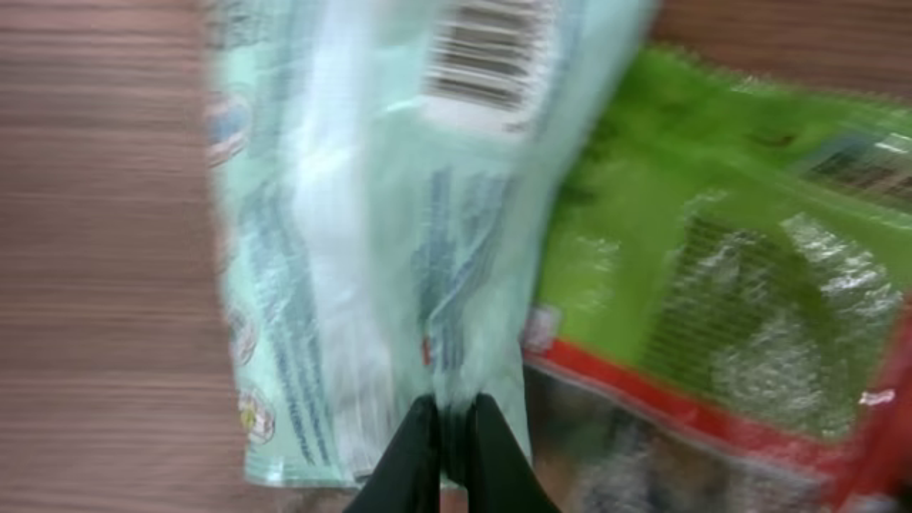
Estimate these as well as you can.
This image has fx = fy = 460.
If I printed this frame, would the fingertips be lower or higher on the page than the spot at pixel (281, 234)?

Lower.

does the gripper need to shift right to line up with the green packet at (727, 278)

Yes.

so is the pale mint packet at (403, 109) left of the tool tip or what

Yes.

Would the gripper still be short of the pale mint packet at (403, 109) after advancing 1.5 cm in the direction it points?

Yes.

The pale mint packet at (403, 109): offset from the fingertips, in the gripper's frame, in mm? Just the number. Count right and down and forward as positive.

-11, -57, 35

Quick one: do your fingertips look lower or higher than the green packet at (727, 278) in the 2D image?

Lower.

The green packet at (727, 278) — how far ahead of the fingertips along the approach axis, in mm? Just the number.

19

